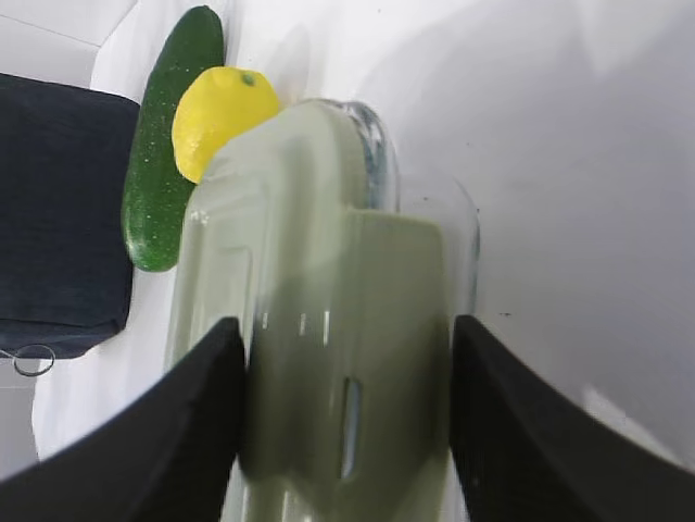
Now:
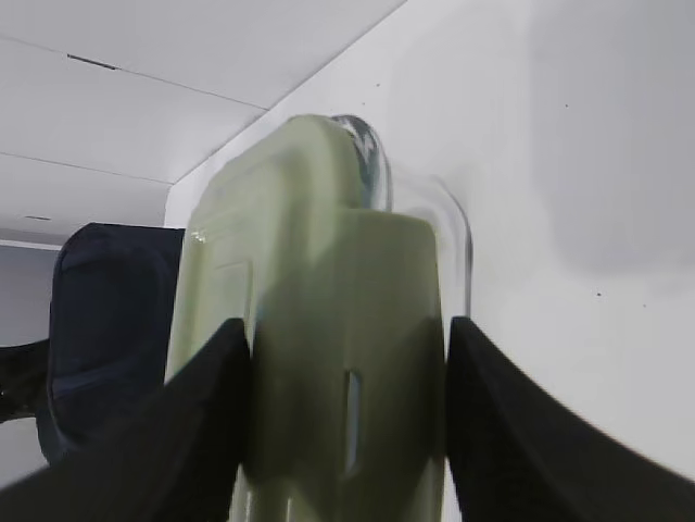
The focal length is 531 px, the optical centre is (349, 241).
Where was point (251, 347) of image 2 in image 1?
on the gripper
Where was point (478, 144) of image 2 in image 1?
out of view
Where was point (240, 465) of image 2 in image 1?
on the gripper
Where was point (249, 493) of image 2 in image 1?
moved
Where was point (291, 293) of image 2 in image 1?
moved
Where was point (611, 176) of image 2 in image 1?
[479, 15]
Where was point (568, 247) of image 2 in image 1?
[412, 122]
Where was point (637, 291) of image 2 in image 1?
[474, 188]
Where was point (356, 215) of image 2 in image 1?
moved
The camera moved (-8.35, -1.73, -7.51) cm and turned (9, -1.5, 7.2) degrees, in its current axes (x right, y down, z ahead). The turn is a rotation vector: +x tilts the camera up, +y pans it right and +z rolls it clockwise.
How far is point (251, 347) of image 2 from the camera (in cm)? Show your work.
Match in image 1: it moves with the camera, so can't triangulate
Depth by eye ≈ 10.7 cm
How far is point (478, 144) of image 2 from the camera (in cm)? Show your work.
Match in image 1: out of view, so can't triangulate
Depth by eye ≈ 32.1 cm
